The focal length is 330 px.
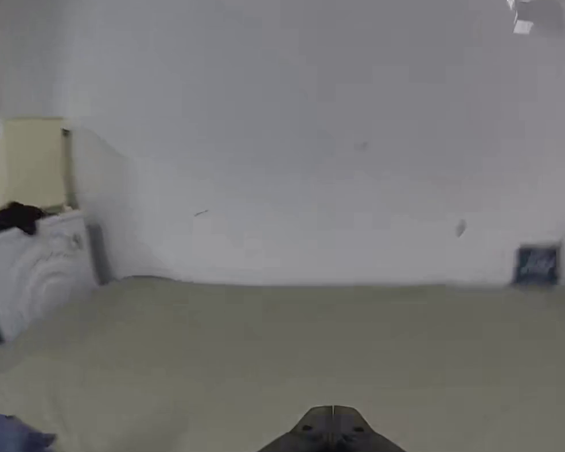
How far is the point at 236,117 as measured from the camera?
1.200 m

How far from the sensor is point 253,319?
35.37 inches

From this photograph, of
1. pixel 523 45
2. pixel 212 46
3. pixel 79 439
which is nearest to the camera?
pixel 79 439

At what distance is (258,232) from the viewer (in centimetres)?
123.0

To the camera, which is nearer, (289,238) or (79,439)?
(79,439)

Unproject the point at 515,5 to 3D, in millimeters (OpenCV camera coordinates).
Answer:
(771, -836, 794)

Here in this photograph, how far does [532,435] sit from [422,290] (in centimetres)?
70.6

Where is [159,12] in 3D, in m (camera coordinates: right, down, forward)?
(-0.595, -0.980, 1.255)

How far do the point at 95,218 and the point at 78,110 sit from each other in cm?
58.1

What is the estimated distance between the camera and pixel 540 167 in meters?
0.864

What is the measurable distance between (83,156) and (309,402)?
1600 millimetres

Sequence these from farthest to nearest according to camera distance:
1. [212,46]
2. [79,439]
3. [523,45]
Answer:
[212,46] → [523,45] → [79,439]

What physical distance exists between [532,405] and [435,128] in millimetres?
872

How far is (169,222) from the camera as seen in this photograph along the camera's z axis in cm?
136.3

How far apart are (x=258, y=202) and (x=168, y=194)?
420 millimetres

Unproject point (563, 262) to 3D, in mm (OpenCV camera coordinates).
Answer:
(1001, 101, 867)

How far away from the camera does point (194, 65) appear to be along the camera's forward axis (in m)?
1.228

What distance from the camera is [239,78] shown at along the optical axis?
1175 millimetres

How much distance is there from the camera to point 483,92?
89.9 centimetres

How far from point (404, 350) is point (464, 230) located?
545 millimetres

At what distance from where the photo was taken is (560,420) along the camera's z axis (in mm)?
336

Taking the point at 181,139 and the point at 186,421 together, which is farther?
the point at 181,139
